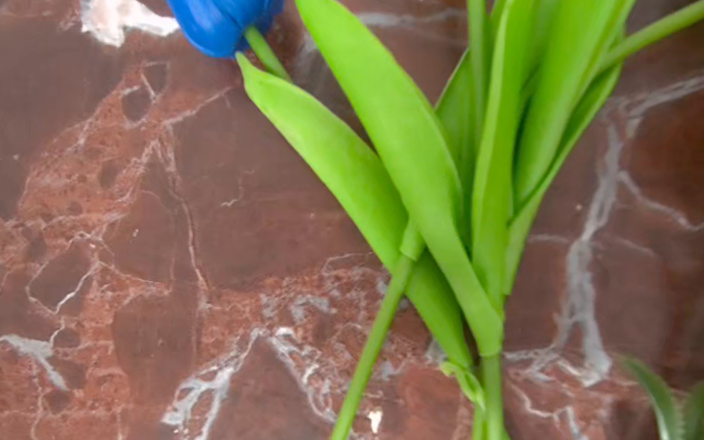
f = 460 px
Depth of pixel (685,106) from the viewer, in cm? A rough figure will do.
15 cm
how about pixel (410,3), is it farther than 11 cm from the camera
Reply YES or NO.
YES
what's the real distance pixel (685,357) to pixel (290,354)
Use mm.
125 mm
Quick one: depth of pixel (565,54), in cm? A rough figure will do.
13 cm
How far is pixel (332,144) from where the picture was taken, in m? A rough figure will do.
0.14 m
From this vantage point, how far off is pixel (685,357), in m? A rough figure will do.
0.14 m
